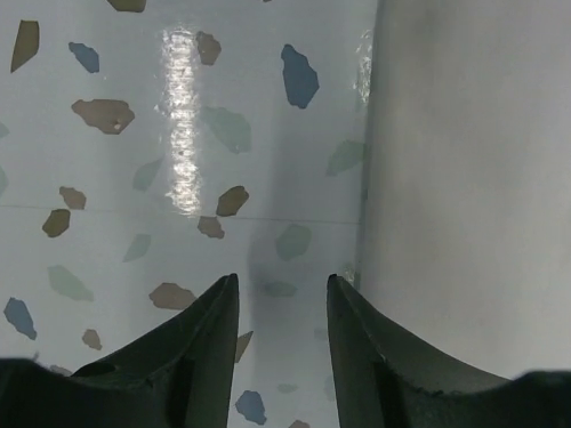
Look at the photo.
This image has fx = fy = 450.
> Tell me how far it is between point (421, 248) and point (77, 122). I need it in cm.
12.9 cm
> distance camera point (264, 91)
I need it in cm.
14.8 cm
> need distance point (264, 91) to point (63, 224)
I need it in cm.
9.0 cm
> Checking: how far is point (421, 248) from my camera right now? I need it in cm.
16.2 cm
